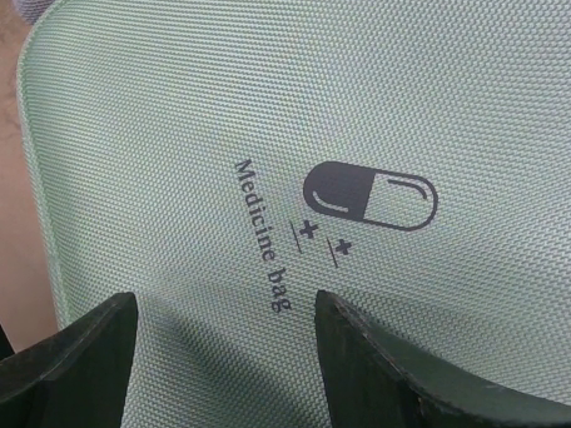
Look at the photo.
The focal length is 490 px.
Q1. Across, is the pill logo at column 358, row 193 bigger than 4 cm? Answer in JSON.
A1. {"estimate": false}

